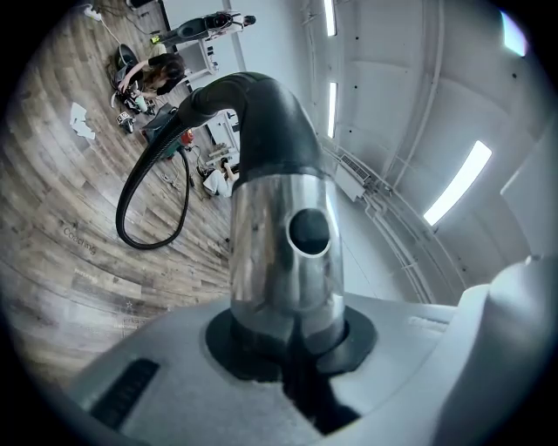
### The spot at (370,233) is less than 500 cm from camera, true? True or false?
true

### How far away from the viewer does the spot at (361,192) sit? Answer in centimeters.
about 249.4 cm

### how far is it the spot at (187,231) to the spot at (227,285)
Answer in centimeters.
about 90.2 cm

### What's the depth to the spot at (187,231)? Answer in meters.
about 1.241 m

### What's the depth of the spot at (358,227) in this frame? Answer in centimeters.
about 267.0 cm

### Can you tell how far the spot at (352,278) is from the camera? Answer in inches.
about 84.1 in

